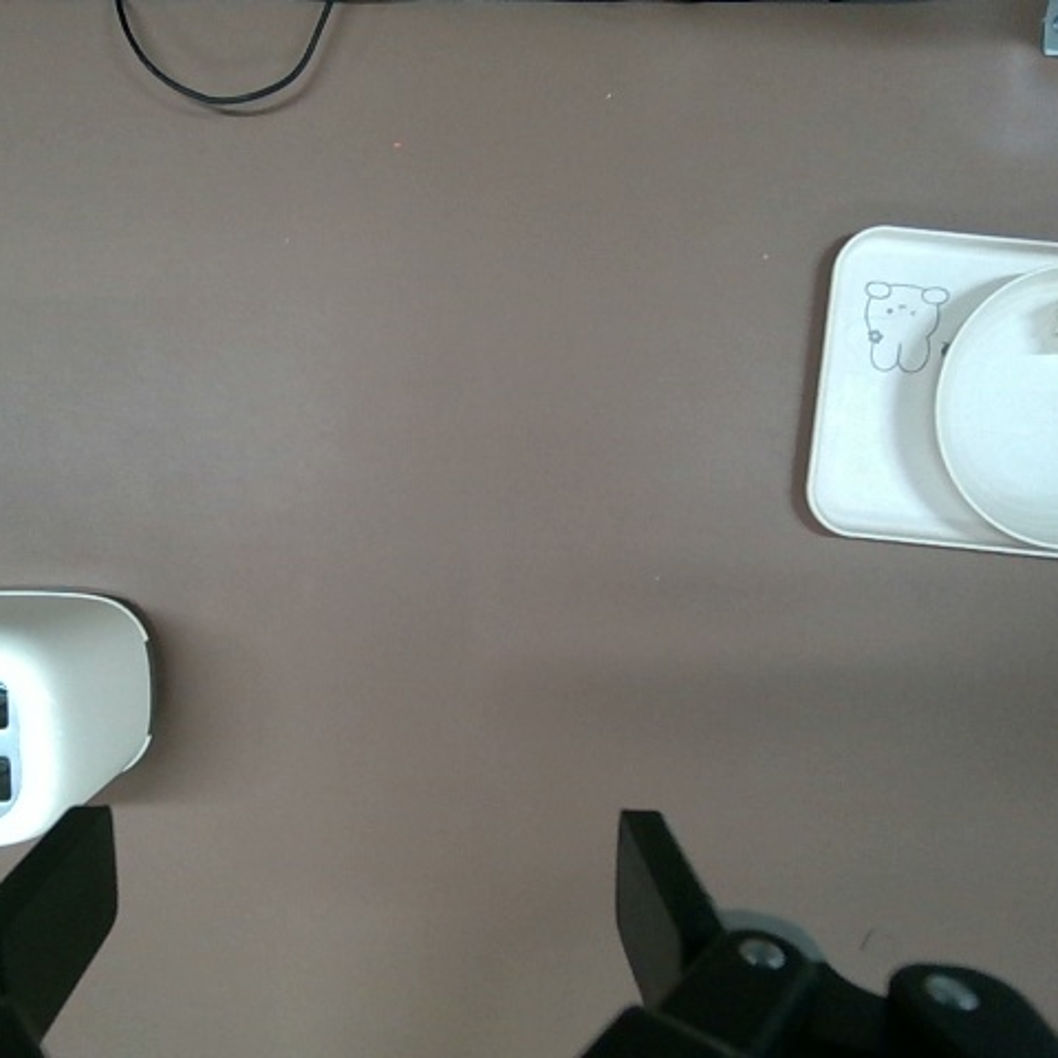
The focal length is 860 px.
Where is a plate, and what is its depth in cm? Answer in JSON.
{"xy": [1032, 441], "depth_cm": 61.4}
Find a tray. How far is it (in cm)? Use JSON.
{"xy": [865, 441], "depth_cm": 61.7}
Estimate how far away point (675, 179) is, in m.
0.61
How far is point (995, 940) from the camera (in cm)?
63.7
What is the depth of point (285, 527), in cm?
63.1
